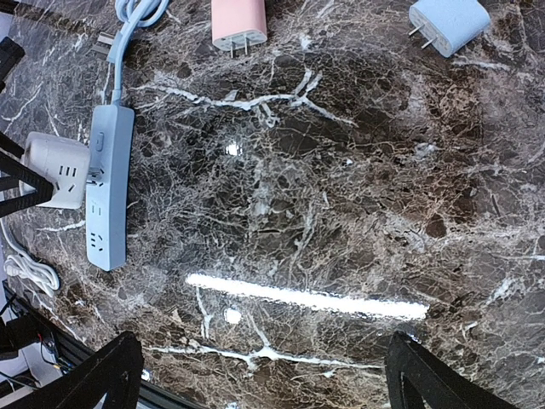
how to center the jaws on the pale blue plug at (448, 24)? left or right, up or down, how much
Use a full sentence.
Aligning the claw with the pale blue plug at (448, 24) in the gripper frame takes 11.9 cm to the right and 13.3 cm up.
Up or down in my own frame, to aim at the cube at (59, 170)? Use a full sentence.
In the gripper's camera frame, the direction toward the cube at (59, 170) is up.
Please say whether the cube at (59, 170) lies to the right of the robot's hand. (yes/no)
No
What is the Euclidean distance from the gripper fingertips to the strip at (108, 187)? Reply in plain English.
Straight-line range from the fingertips to the strip at (108, 187): 23.9 cm.
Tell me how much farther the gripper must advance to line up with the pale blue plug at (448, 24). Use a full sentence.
In the pointing direction, the distance still to close between the jaws and the pale blue plug at (448, 24) is 11.3 cm.
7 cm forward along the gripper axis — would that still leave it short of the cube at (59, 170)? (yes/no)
Yes
